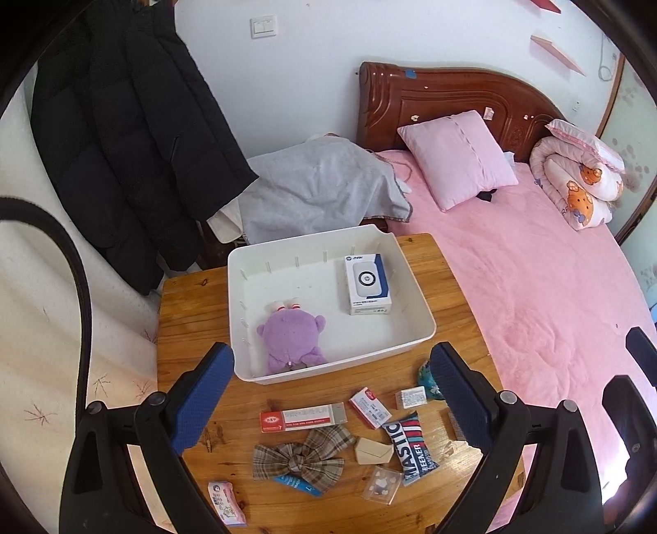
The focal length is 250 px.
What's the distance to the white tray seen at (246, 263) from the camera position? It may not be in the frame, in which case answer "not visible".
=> 47.1 cm
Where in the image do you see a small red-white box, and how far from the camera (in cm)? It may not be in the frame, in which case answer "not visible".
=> (370, 407), 38.6 cm
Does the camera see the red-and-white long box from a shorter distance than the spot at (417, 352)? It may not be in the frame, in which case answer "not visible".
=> yes
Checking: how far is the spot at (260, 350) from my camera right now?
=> 43.8 cm
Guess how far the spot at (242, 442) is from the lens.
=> 35.0 cm
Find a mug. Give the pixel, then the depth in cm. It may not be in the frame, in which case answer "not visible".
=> not visible
